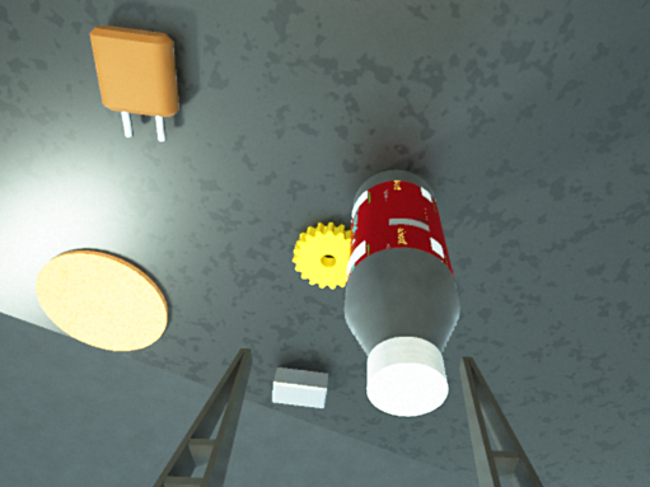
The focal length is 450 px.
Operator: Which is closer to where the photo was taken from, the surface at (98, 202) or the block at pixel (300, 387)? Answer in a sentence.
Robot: The surface at (98, 202) is closer to the camera.
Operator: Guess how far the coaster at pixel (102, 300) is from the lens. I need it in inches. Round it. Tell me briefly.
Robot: Roughly 14 in from the viewpoint.
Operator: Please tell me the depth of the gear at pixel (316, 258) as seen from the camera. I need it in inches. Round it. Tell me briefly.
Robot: Approximately 12 in.
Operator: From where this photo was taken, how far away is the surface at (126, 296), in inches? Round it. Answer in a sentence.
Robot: I'd estimate 14 in.
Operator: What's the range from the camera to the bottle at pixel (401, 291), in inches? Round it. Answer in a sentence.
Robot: I'd estimate 7 in.
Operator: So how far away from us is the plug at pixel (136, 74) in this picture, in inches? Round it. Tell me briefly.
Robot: Around 9 in.
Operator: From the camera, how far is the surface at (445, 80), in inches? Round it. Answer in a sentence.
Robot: That's 9 in.
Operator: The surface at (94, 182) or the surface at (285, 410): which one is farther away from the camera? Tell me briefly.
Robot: the surface at (285, 410)
